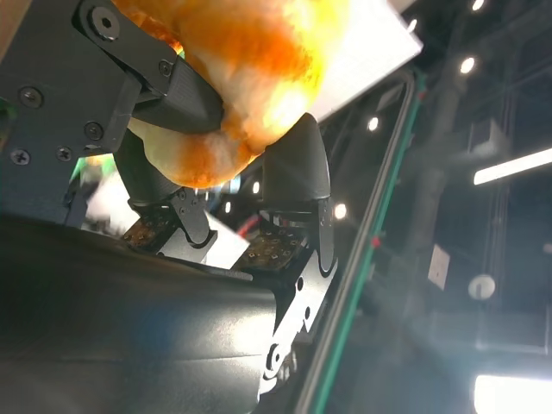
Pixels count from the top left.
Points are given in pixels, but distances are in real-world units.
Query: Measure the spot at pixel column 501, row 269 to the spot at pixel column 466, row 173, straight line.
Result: ~100 cm.
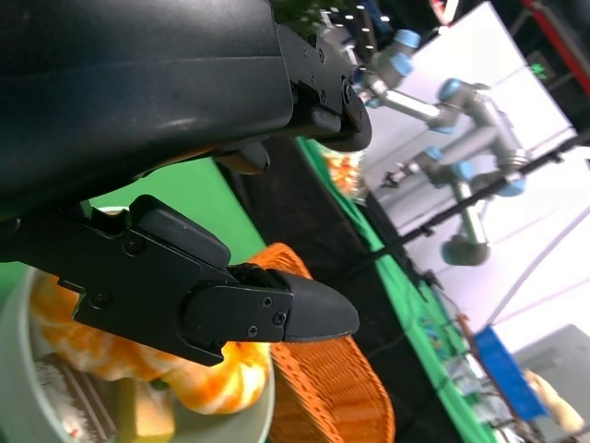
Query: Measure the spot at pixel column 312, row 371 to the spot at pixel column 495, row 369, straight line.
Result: ~76 cm.
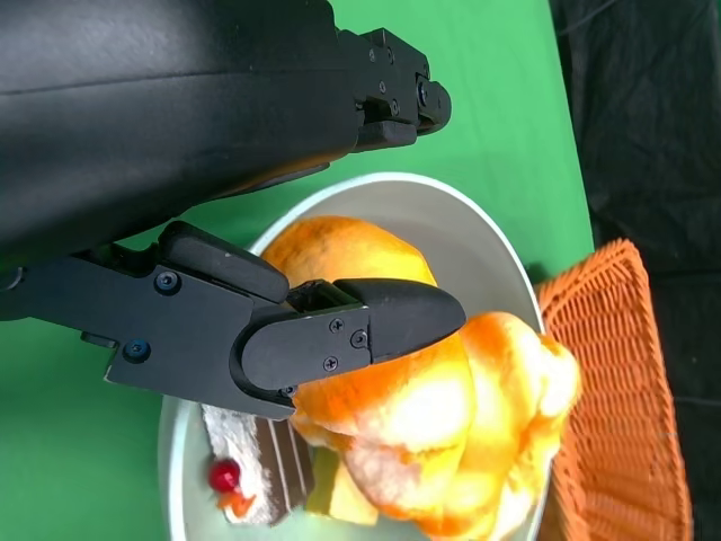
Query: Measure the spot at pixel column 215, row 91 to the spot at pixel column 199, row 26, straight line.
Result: ~1 cm.
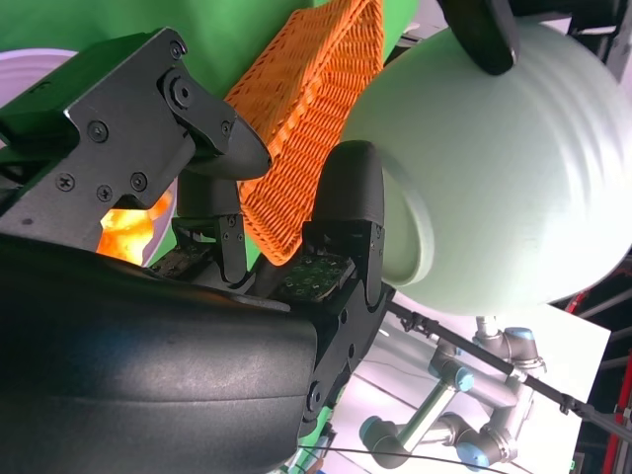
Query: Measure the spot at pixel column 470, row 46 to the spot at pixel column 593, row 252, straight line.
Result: ~13 cm.
